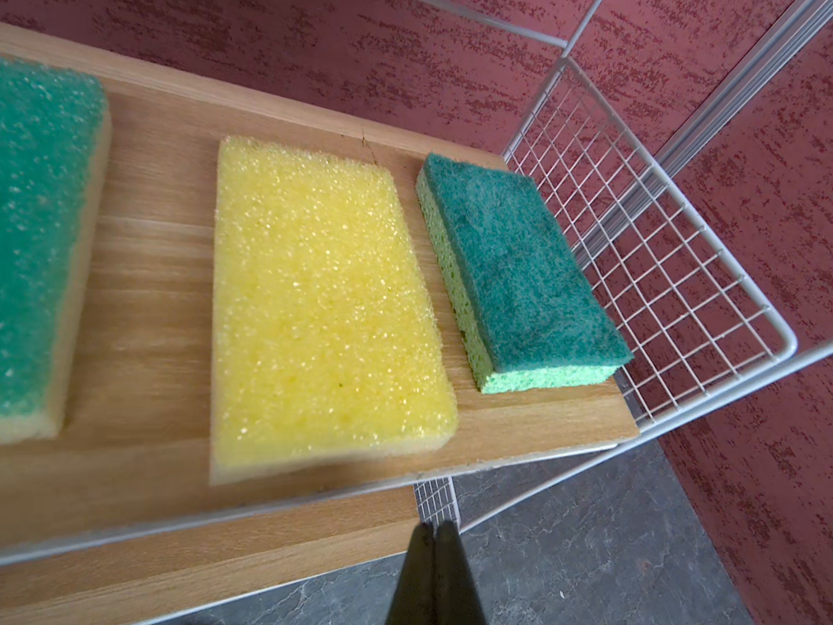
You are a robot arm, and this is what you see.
When the yellow sponge at pixel x=329, y=376 is moved to the dark green sponge at pixel x=540, y=335, does it go right or left in the photo?
A. right B. left
A
Does the width of the yellow sponge at pixel x=329, y=376 fall short of 10 centimetres?
A. No B. Yes
B
